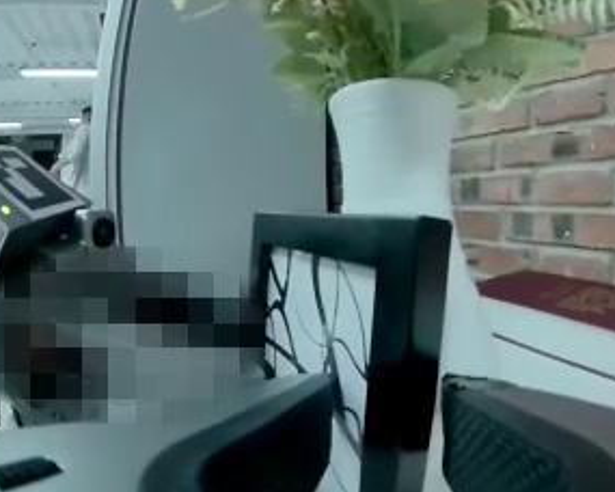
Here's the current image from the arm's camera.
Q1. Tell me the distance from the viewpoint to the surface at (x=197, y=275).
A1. Around 74.6 cm

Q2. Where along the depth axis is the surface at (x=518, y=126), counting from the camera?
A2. Around 39.7 cm

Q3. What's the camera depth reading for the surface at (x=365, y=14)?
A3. Around 9.8 cm

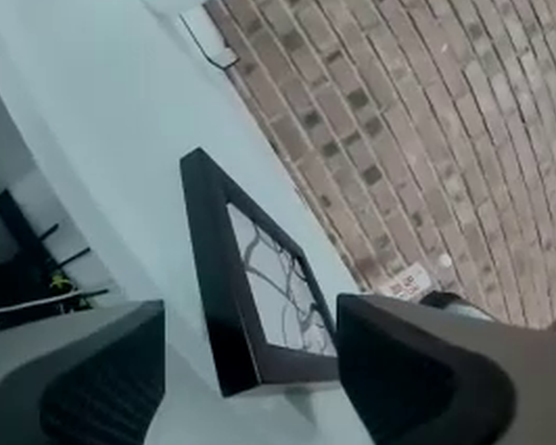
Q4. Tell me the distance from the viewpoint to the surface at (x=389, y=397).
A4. Around 8.1 cm

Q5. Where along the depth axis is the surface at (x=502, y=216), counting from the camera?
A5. Around 82.6 cm

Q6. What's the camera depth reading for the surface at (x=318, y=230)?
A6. Around 69.0 cm

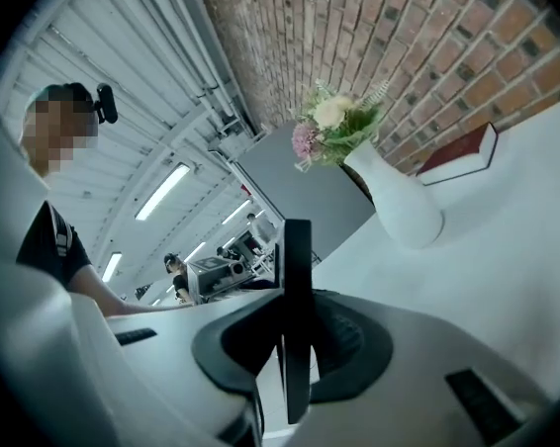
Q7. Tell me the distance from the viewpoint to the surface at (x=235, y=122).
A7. Around 177.5 cm

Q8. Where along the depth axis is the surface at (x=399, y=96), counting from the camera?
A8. Around 29.3 cm

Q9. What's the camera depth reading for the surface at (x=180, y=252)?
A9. Around 385.4 cm

